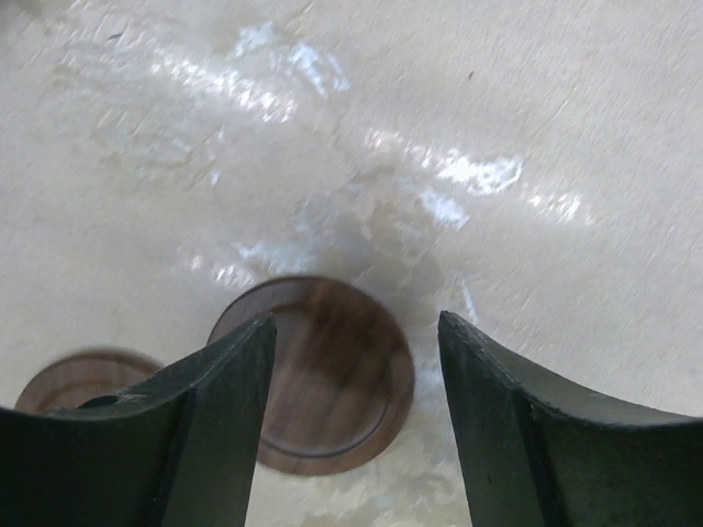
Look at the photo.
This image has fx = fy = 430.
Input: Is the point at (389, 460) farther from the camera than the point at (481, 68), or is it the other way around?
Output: the point at (389, 460)
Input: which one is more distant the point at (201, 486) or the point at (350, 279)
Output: the point at (350, 279)
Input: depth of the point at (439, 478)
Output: 19 cm
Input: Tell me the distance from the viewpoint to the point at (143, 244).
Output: 18 cm
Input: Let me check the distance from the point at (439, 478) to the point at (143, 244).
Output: 16 cm
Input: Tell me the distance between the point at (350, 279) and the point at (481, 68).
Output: 9 cm
